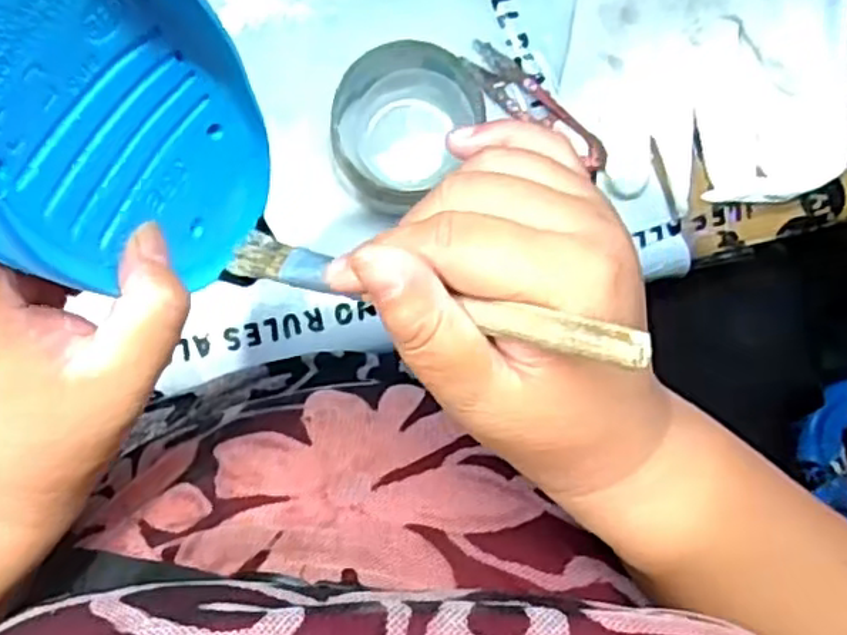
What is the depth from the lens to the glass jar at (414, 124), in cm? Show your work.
Edge pixels: (403, 39), (402, 212)
True span across the line of sight: about 9.6 cm
Apparent span = sqrt((403 - 402)^2 + (212 - 39)^2) = 173 px
Focal length: about 800 px
Depth = focal length * true span / apparent span = 800 * 9.6 / 173 = 44.4 cm
